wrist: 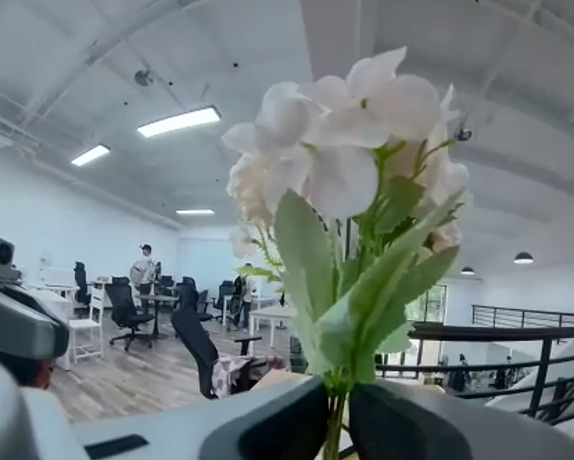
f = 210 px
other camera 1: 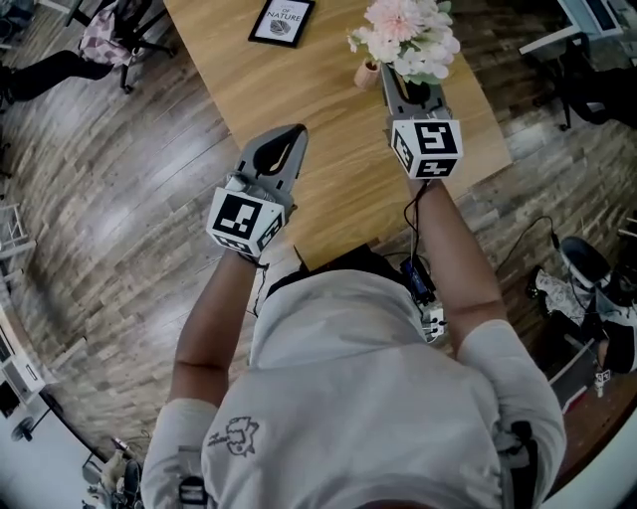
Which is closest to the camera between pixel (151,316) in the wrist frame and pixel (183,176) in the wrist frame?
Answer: Pixel (151,316) in the wrist frame
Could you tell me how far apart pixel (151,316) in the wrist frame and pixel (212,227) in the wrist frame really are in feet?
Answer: 11.6 ft
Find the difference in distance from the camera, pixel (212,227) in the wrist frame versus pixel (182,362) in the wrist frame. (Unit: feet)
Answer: 12.6 ft
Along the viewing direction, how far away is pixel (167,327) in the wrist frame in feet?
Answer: 13.1 ft
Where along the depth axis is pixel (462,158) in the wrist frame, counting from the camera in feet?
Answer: 9.5 ft
